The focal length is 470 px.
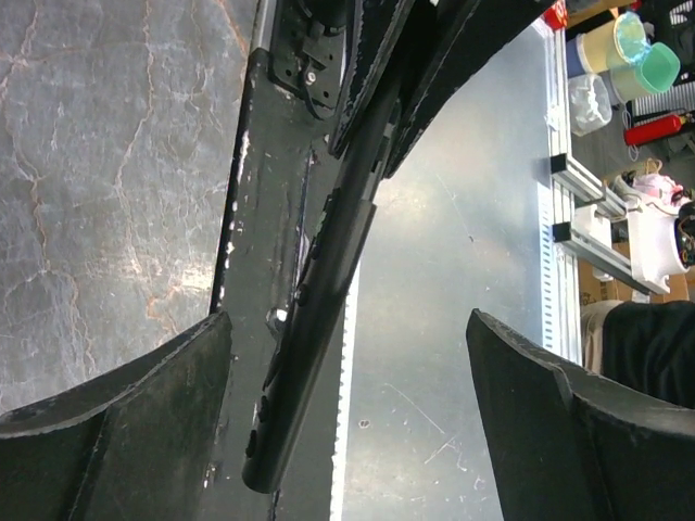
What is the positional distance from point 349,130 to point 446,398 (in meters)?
0.395

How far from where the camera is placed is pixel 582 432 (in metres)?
0.074

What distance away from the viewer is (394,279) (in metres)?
0.450

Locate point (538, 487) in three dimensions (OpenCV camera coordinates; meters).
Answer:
(0.038, 0.045, 0.092)

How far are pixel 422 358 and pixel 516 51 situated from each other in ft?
1.690

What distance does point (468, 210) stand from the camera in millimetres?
553

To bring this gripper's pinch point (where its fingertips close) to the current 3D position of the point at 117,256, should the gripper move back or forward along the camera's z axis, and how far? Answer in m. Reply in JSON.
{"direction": "forward", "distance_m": 0.141}

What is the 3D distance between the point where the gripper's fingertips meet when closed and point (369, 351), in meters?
0.274

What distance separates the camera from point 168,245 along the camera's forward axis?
1.024ft

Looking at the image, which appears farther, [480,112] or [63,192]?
[480,112]

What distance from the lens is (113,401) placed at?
8.1 cm

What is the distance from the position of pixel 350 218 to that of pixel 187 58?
27.8 cm

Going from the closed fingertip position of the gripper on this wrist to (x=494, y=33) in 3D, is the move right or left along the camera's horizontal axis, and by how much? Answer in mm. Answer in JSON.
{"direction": "right", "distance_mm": 34}

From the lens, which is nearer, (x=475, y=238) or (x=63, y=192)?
(x=63, y=192)

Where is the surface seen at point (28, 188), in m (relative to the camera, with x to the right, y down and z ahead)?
(-0.179, -0.041, 0.264)

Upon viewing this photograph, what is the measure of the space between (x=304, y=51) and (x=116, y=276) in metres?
0.241

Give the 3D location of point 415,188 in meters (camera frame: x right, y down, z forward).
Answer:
(0.072, -0.076, 0.493)

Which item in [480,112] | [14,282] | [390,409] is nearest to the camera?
[14,282]

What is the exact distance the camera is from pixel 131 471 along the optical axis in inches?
3.21

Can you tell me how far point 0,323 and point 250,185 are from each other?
18.1 centimetres

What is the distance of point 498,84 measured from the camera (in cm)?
65.2

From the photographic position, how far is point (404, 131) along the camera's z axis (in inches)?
5.34

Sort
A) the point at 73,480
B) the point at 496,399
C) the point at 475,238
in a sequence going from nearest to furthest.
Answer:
the point at 73,480, the point at 496,399, the point at 475,238

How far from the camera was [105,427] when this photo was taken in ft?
0.240

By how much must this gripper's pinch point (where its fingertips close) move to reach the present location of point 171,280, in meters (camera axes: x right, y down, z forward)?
(-0.117, -0.006, 0.161)

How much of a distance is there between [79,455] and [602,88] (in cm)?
317.0
